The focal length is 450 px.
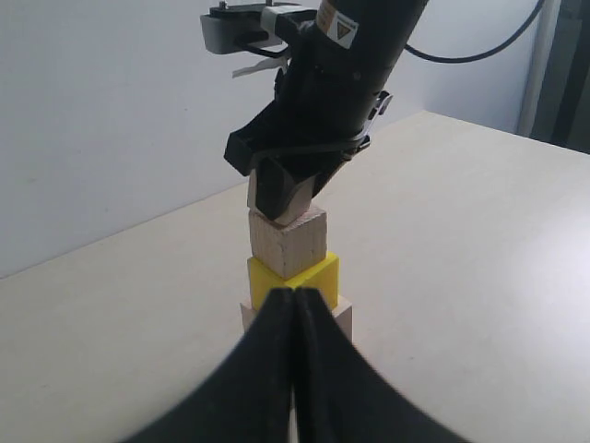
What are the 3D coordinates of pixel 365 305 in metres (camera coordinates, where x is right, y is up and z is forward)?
(0.089, -0.127, 0.554)

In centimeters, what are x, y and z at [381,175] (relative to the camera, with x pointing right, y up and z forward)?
(16.6, 4.7, 85.1)

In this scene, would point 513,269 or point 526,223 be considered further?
point 526,223

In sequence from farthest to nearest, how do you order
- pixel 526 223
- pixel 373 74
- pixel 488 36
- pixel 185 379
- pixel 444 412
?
pixel 488 36 → pixel 526 223 → pixel 185 379 → pixel 444 412 → pixel 373 74

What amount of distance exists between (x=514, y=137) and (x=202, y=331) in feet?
2.550

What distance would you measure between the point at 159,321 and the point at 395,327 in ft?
0.918

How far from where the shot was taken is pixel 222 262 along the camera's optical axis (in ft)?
2.106

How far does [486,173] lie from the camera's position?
2.752ft

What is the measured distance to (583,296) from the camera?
55.1cm

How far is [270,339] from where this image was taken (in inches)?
3.49

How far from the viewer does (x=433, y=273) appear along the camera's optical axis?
0.599m

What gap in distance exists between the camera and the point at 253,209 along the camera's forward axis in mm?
387

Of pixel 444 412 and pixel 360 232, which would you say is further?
pixel 360 232

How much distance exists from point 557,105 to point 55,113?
5.256 ft

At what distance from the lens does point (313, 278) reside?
395mm

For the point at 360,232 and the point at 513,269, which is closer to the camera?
the point at 513,269

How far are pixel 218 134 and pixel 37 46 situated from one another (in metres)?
0.291

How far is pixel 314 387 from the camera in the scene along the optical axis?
7.4 cm

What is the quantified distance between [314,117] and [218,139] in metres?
0.475

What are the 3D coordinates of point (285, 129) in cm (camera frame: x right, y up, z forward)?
(-0.6, 5.1, 32.7)

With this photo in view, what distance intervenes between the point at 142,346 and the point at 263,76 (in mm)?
480

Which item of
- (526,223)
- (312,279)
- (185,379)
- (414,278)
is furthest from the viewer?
(526,223)

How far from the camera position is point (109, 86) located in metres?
0.627
